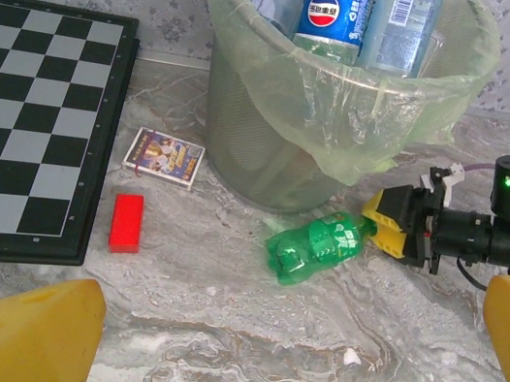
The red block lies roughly 36 centimeters from the fingertips.
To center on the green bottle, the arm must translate right.
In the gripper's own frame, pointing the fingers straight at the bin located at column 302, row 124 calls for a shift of 1 centimeter to the right and 3 centimeters down.
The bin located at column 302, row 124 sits 19 centimeters from the gripper's fingertips.
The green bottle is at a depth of 44 centimeters.
